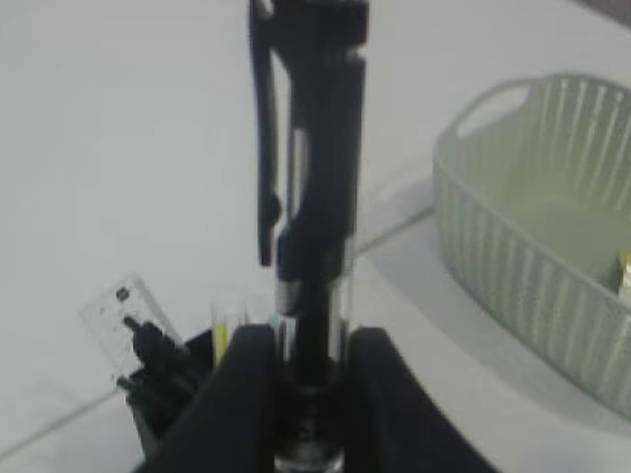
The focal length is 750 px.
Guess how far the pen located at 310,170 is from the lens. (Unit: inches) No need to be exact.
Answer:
Around 3 inches
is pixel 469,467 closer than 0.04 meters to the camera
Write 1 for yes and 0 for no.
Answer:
0
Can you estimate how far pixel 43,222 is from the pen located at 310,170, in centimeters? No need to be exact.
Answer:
Around 49 centimeters
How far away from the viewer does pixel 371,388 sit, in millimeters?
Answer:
Around 98 millimeters
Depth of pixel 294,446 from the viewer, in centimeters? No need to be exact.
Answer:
Around 11 centimeters
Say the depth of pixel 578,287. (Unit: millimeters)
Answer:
Around 379 millimeters
